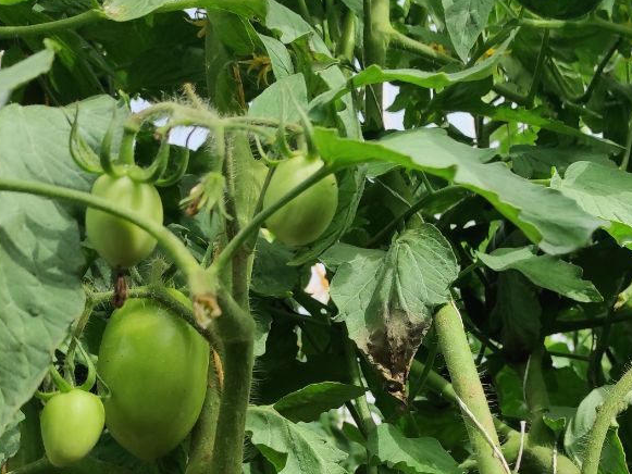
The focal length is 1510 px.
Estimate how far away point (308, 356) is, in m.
0.764
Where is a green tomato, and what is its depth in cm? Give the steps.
Position in the image: (151, 377)
Edges: (151, 301), (153, 459)
Apparent size = √((153 - 151)² + (459 - 301)²) = 158 px
Actual size ≈ 5.8 cm
Distance = focal length · actual size / apparent size = 1510 · 5.8 / 158 = 55.4 cm
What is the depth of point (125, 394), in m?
0.551
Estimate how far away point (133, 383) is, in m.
0.549
